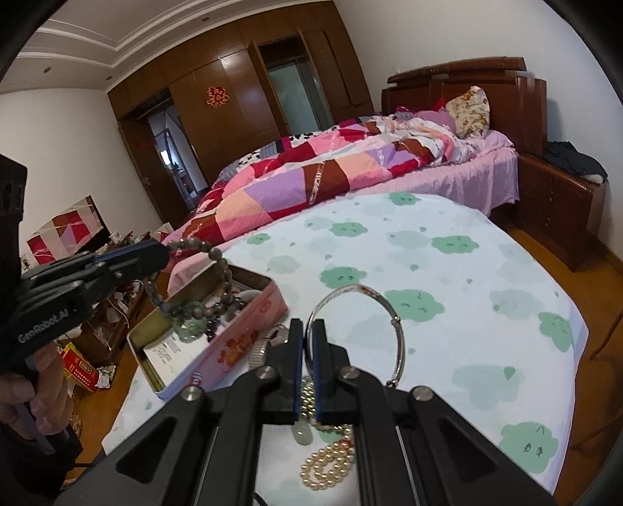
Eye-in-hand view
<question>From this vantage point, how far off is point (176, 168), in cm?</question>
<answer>Approximately 376.7cm.</answer>
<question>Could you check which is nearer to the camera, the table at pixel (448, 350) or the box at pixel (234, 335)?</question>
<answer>the table</answer>
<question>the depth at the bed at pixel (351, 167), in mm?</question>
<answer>951mm or so.</answer>
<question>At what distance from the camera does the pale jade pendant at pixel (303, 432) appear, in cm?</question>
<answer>Somewhere near 17.0cm.</answer>
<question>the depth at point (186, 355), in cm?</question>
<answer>Estimated at 28.0cm.</answer>
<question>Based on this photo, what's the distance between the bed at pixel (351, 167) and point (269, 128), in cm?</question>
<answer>Close to 251.1cm.</answer>
